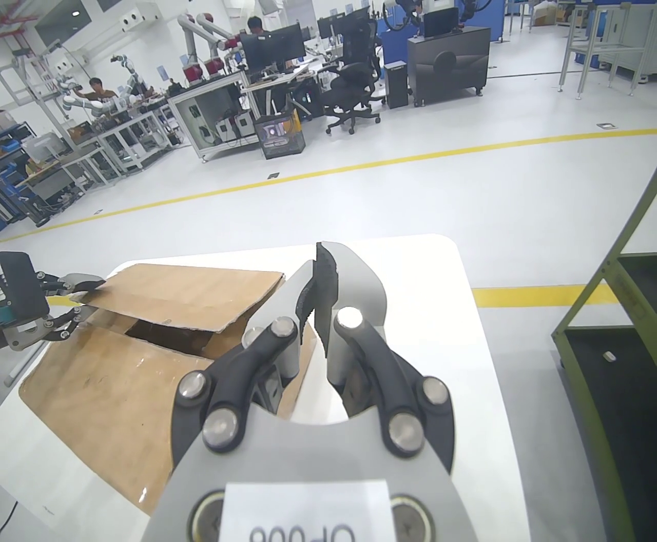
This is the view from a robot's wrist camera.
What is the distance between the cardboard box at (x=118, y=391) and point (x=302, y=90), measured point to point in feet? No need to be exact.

14 feet

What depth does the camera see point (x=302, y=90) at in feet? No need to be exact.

12 feet

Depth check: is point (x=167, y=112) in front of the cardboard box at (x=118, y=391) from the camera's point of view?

no

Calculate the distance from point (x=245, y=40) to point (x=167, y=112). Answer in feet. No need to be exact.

10 feet

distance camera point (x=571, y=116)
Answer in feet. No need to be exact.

7 feet

